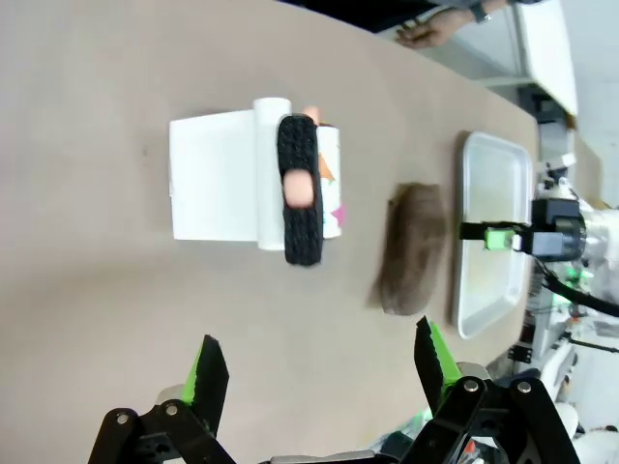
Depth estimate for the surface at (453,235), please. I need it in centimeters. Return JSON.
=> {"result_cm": 54.7}
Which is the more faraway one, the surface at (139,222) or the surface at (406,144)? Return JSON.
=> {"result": "surface at (406,144)"}
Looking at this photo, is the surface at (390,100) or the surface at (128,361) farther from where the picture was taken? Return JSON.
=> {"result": "surface at (390,100)"}
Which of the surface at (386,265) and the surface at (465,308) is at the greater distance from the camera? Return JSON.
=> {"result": "surface at (465,308)"}
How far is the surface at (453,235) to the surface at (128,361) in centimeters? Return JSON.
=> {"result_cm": 49.7}
